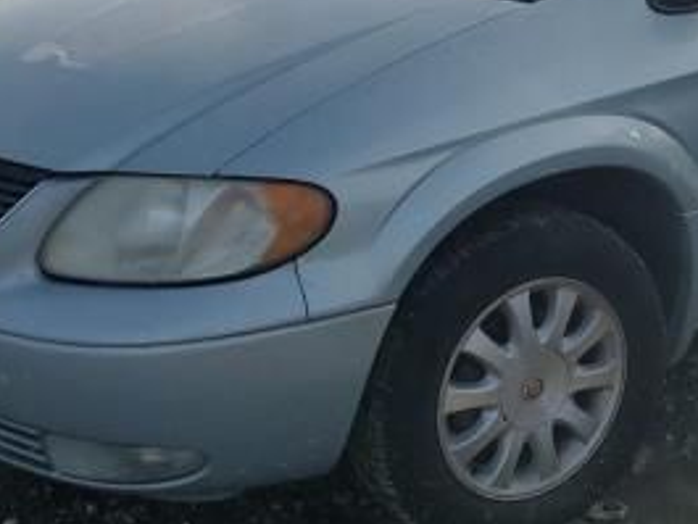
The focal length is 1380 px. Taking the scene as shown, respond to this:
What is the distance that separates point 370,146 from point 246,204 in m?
0.25

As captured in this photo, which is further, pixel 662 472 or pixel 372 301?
pixel 662 472

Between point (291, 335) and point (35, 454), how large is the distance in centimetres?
57

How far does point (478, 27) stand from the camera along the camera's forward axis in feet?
9.24

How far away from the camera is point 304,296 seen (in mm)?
2577

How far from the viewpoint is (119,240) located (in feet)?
8.63

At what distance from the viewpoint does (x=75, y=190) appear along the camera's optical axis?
2.66 metres

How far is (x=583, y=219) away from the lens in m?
2.93

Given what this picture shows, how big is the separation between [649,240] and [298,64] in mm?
946

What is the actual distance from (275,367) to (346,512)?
703 mm

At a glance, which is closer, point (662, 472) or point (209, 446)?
point (209, 446)

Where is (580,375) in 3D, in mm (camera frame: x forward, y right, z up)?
(3029, 507, -249)

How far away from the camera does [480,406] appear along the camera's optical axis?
2888 mm

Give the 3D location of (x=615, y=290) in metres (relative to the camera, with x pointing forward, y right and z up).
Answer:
(2.99, 0.58, -0.07)

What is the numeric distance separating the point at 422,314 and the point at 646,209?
2.30 feet

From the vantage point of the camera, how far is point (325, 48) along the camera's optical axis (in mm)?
2797

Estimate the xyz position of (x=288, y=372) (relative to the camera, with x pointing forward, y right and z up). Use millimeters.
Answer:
(2608, -107, -200)

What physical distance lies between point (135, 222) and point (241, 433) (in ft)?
1.42

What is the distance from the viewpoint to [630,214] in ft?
10.2

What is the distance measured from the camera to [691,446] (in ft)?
11.5
